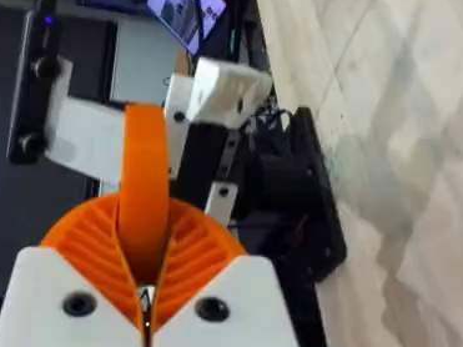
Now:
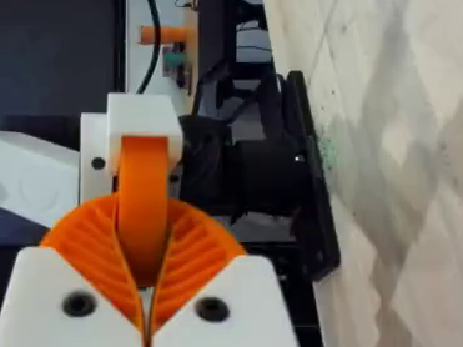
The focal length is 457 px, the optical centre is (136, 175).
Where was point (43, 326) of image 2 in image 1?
on the gripper
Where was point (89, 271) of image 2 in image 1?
on the gripper
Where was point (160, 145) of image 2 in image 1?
on the gripper
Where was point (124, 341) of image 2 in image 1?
on the gripper
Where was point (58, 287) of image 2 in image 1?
on the gripper
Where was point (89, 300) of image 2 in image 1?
on the gripper
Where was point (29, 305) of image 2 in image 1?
on the gripper
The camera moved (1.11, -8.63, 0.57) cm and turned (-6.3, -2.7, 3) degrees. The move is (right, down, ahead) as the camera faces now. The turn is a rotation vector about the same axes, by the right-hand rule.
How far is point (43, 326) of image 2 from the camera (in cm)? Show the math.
Same point in image 1: it moves with the camera, so can't triangulate
Estimated depth ≈ 10.4 cm
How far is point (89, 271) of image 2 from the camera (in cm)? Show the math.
Same point in image 1: it moves with the camera, so can't triangulate
Estimated depth ≈ 12.2 cm
